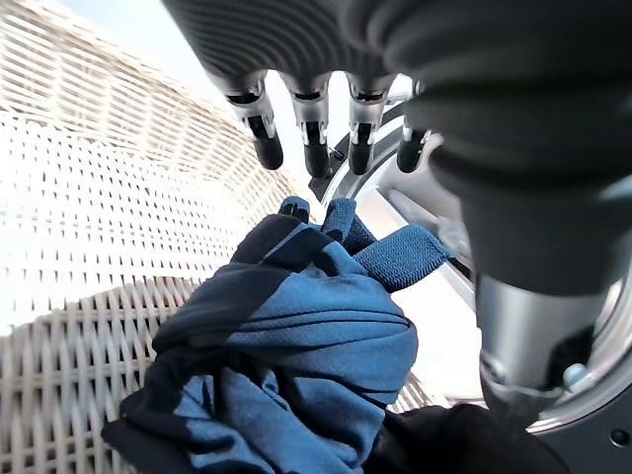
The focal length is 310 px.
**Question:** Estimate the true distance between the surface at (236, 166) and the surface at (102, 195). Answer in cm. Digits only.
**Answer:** 12

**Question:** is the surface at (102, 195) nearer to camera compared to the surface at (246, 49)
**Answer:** No.

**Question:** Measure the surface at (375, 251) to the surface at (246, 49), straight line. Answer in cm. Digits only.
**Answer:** 12

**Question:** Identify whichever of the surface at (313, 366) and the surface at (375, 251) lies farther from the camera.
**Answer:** surface at (375, 251)

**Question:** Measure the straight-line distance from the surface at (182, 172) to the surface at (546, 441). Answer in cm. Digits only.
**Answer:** 37

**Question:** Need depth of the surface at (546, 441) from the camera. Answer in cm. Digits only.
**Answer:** 24

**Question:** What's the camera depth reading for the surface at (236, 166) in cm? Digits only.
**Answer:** 30

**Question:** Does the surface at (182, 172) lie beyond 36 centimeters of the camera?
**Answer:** No.

